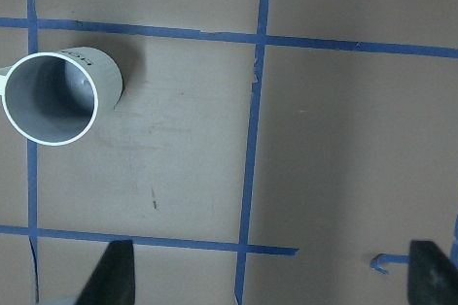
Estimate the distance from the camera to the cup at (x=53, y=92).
approx. 470 millimeters

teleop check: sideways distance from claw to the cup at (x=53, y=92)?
left by 200 millimeters

